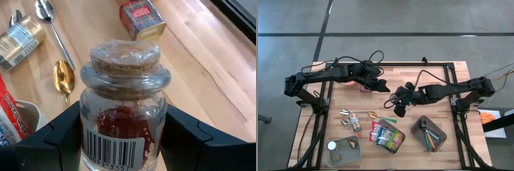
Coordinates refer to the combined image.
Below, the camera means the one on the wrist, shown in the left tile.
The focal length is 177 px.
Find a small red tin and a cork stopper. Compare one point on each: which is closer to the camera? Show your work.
Small red tin: pixel (141, 19), depth ≈ 34.8 cm
Cork stopper: pixel (126, 65), depth ≈ 6.0 cm
Comparison: 6.0 < 34.8
Closer: cork stopper
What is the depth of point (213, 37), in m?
0.381
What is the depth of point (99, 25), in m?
0.402
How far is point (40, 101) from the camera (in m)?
0.333
